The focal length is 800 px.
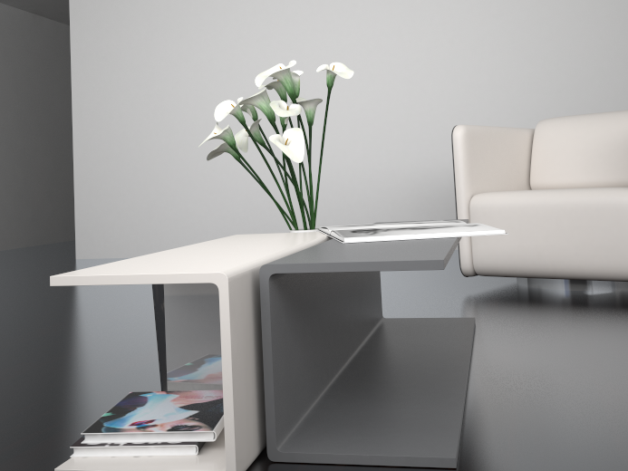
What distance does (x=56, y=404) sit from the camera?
1.76 m

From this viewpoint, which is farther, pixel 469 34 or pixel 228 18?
pixel 228 18

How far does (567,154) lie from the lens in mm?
3507

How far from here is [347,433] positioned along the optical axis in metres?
1.42

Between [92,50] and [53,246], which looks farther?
[53,246]

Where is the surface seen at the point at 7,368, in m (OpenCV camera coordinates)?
(-0.81, 0.35, 2.15)

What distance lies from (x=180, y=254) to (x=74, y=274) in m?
0.33

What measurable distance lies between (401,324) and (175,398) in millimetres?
1012

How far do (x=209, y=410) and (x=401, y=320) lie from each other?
114cm

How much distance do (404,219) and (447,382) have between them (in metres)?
3.46

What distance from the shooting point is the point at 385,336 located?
2.26 meters

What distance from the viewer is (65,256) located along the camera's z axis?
6051 mm

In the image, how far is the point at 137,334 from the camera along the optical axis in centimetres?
256

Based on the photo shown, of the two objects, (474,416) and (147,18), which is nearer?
(474,416)

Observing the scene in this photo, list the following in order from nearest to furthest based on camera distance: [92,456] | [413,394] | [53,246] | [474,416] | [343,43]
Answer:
1. [92,456]
2. [474,416]
3. [413,394]
4. [343,43]
5. [53,246]

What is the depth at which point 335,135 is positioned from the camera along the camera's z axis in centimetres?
522

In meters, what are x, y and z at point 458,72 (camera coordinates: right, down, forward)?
(0.92, -1.03, 4.99)

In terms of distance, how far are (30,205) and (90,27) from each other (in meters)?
2.53

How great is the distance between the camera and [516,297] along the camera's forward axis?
2.98 metres

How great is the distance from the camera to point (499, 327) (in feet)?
7.90

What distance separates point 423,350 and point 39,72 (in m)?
6.64

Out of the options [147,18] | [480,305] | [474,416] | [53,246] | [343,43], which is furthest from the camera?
[53,246]

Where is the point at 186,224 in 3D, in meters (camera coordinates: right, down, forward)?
(-0.88, -0.08, 5.53)
